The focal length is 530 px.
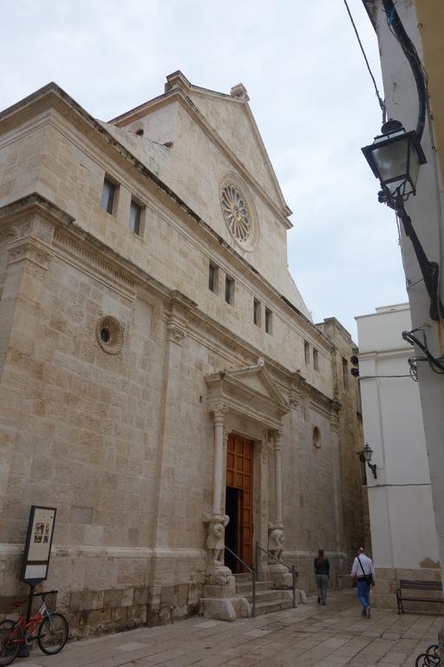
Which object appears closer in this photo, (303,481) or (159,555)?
(159,555)

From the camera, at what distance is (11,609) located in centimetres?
740

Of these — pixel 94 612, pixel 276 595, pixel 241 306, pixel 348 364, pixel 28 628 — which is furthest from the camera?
pixel 348 364

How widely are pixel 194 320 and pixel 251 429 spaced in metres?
3.60

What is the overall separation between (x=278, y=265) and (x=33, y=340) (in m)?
11.9

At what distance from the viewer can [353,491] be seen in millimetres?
21781

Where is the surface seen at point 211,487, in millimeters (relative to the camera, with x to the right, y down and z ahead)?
(-251, 3557, 12312)

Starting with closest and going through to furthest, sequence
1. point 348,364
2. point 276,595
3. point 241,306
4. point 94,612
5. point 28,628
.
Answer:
point 28,628 → point 94,612 → point 276,595 → point 241,306 → point 348,364

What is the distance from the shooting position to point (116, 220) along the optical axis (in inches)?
437

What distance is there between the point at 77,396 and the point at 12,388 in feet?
4.62

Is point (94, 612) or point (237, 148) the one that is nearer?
point (94, 612)

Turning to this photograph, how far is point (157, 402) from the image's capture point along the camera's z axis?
36.8 feet

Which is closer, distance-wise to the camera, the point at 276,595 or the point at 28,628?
the point at 28,628

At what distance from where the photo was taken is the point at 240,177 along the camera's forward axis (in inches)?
685

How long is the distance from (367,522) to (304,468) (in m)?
6.90

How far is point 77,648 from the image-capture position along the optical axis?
7914 millimetres

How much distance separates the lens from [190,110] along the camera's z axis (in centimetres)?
1484

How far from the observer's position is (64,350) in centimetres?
921

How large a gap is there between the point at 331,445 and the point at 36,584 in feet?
47.2

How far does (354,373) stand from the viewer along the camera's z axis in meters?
16.1

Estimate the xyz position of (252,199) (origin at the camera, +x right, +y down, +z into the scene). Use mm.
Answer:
(1046, -4554, 18109)

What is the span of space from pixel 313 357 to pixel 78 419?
42.2ft

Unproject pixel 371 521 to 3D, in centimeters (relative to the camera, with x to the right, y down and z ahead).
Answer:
(399, 501, 1422)
